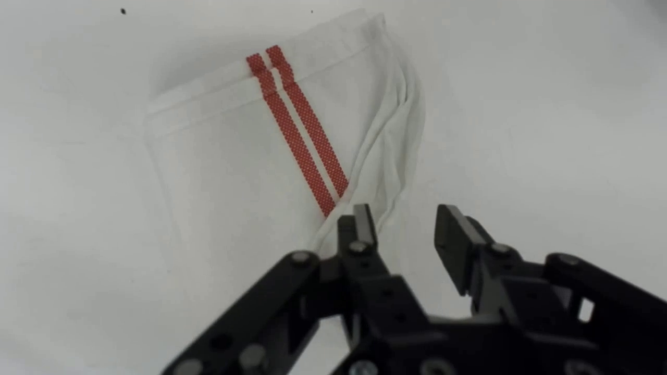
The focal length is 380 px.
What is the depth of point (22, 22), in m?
0.212
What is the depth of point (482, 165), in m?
0.282
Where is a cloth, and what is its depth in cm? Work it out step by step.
Pixel: (245, 161)
Edge pixels: (170, 214), (420, 84)
Apparent size = √((420 - 170)² + (214 - 84)²) = 282 px
Actual size ≈ 18.4 cm
Distance = focal length · actual size / apparent size = 380 · 18.4 / 282 = 24.8 cm
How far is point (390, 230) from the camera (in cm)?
26.2
